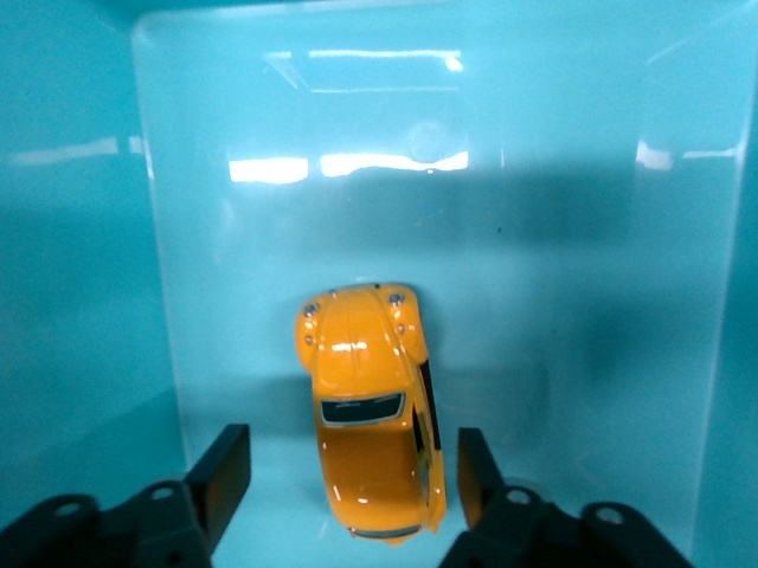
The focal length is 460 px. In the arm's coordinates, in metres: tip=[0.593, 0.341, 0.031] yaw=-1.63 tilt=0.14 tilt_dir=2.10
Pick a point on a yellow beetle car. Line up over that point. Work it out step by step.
Yellow beetle car: at (371, 410)
Spot straight below the gripper: (353, 462)
Offset right in the image ≈ 0.007 m
Offset up in the image ≈ 0.021 m
Image right, in the arm's axes = (cos(yaw), sin(yaw)) = (cos(-1.63), sin(-1.63)) = (-0.059, -0.998)
Image up, in the arm's axes = (-sin(yaw), cos(yaw)) = (0.998, -0.059)
Move = offset right × image right + offset up × image up = 0.007 × (-0.059, -0.998) + 0.021 × (0.998, -0.059) = (0.021, -0.008) m
Goal = tip + move = (0.593, 0.341) + (0.021, -0.008) = (0.614, 0.333) m
Length of the move = √(0.021² + (-0.008)²) = 0.022 m
Lined up before the move (within 0.02 m)? 0.022 ≥ 0.02, so no
